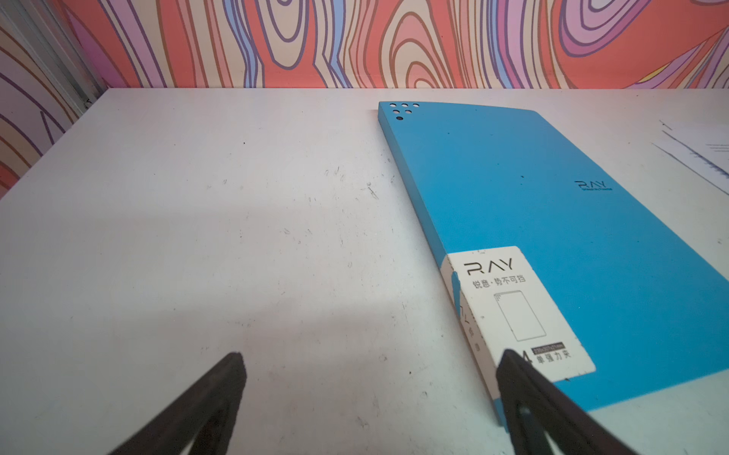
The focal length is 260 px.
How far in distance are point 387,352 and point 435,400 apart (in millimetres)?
35

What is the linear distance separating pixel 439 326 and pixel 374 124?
9.39 inches

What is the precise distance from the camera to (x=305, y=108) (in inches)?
13.08

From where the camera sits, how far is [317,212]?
22.3 centimetres

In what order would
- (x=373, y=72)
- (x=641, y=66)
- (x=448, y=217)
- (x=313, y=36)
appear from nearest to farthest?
(x=448, y=217), (x=313, y=36), (x=373, y=72), (x=641, y=66)

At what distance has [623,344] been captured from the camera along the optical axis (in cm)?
15.3

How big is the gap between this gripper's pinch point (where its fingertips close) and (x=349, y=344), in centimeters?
6.8

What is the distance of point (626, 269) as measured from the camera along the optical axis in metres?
0.19

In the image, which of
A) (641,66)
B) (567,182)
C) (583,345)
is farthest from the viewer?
(641,66)

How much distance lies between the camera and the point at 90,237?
19.2 centimetres

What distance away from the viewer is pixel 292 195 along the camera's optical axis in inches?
9.21

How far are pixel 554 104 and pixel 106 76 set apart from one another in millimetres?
655

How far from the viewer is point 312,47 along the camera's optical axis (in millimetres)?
368

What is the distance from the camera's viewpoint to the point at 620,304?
171 mm

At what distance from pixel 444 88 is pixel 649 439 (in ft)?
1.32

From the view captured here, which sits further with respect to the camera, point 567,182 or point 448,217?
point 567,182

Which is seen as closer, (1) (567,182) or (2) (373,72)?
(1) (567,182)

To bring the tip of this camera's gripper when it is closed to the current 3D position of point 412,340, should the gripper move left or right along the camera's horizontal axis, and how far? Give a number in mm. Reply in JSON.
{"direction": "right", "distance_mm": 30}

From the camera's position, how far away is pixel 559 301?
16.5 centimetres

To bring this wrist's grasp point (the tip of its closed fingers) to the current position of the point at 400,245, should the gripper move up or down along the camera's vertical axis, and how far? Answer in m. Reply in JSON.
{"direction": "up", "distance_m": 0.034}

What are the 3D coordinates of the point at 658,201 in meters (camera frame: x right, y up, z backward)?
(0.305, 0.022, -0.266)

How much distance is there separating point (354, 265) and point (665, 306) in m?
0.22

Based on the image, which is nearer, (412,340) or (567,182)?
(412,340)

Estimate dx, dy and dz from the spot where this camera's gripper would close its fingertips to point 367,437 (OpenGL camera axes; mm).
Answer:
(1, -52, -38)

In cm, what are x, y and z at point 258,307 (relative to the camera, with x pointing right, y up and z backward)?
(-7.1, -5.2, -16.9)

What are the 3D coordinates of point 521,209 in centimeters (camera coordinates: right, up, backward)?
(13.3, 1.2, -21.9)

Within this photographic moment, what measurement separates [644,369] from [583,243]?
0.288 ft
